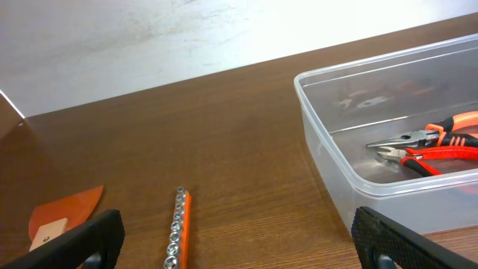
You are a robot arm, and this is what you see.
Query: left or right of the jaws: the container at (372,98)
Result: Relative to the end effector, the container at (372,98) falls on the right.
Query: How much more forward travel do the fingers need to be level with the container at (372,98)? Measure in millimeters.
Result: Only counting the approach direction, the container at (372,98) is forward of the fingertip plane by 238 millimeters.
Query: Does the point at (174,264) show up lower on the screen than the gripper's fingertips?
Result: Yes.
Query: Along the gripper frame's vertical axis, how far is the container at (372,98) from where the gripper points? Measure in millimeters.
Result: The TCP, moving up or down in gripper coordinates to center on the container at (372,98), needs to go 24 millimeters down.
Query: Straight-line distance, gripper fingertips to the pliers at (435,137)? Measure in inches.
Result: The pliers at (435,137) is located 12.1 inches from the end effector's fingertips.
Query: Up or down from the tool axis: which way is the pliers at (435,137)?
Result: To aim directly at the pliers at (435,137), the end effector must shift, in its own frame, down.
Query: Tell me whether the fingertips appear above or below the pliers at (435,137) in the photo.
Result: The fingertips appear below the pliers at (435,137) in the photo.
